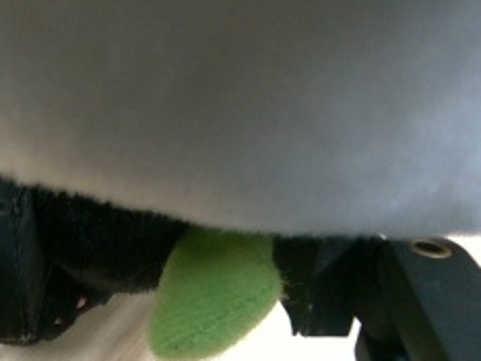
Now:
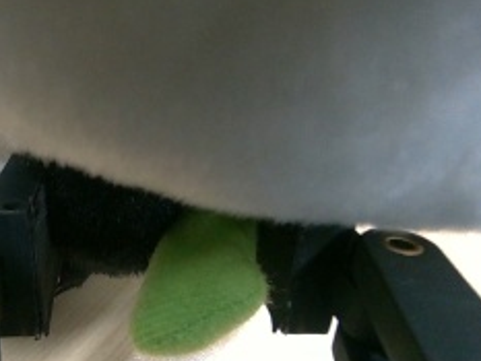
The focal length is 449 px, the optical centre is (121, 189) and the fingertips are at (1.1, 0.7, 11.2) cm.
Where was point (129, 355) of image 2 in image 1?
out of view
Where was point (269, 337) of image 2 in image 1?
[288, 340]
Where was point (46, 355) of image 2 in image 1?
out of view
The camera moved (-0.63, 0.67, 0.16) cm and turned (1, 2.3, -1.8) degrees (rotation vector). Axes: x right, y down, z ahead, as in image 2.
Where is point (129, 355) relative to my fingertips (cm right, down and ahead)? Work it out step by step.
In image 1: out of view, so can't triangulate
Depth ≈ 12.9 cm
Right of the camera = (x − centre x) × depth / focal length = (129 − 121) × 12.9 / 449 = 0.2 cm
Down from the camera = (y − centre y) × depth / focal length = (355 − 189) × 12.9 / 449 = 4.8 cm
From the fingertips = (right, down, depth) − fingertips = (0.2, 4.8, 12.9) − (1.1, 0.7, 11.2) = (-0.9, 4.1, 1.7) cm
Between the fingers? no
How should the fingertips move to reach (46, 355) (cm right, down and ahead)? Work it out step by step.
In image 1: out of view, so can't triangulate
Depth ≈ 12.5 cm
Right of the camera = (x − centre x) × depth / focal length = (46 − 121) × 12.5 / 449 = -2.1 cm
Down from the camera = (y − centre y) × depth / focal length = (355 − 189) × 12.5 / 449 = 4.6 cm
From the fingertips = (right, down, depth) − fingertips = (-2.1, 4.6, 12.5) − (1.1, 0.7, 11.2) = (-3.2, 3.9, 1.3) cm
Between the fingers? no
